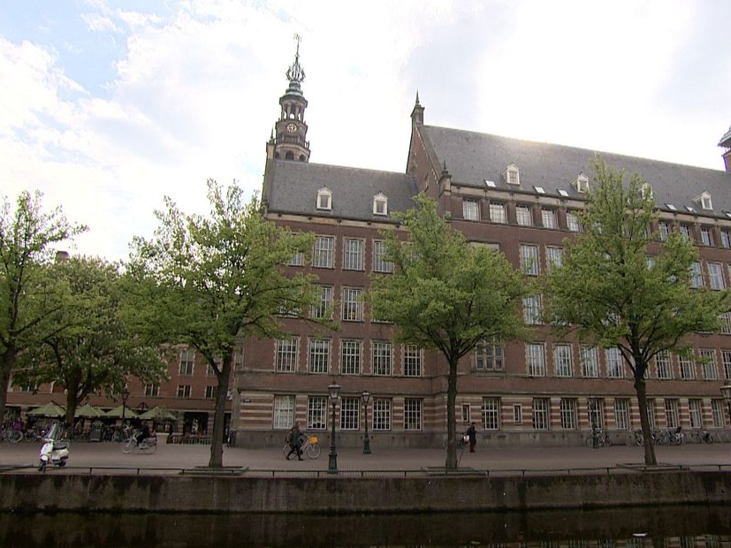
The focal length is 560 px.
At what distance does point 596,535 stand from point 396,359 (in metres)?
24.4

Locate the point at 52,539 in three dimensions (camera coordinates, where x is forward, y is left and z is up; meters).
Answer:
(16.19, 8.54, -7.29)

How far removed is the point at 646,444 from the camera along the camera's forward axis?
872 inches

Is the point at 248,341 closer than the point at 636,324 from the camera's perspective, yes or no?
No

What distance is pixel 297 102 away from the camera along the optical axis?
7908cm

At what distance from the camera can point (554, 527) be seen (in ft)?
56.2

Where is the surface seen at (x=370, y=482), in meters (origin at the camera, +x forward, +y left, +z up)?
(18.97, -0.20, -7.02)

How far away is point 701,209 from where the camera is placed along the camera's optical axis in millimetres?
48369

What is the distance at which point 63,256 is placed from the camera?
63.6m

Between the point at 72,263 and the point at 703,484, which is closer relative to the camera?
the point at 703,484

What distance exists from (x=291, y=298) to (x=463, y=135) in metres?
31.7

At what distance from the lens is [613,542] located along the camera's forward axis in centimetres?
1518

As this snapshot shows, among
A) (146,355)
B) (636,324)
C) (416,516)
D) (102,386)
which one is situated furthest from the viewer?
(102,386)

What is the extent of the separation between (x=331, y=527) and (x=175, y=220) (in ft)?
45.2

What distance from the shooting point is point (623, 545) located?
14721 millimetres

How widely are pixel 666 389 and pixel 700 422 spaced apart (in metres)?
3.92

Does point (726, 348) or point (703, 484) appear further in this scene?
point (726, 348)

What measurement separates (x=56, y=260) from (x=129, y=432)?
61.3ft

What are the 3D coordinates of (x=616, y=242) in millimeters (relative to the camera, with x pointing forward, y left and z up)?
(24452, -11320, 1417)

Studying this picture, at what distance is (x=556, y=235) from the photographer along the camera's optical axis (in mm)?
43031

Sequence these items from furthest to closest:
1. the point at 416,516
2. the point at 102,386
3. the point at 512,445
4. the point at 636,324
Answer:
the point at 102,386, the point at 512,445, the point at 636,324, the point at 416,516

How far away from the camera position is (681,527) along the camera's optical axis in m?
16.8

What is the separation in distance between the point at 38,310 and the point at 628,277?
955 inches
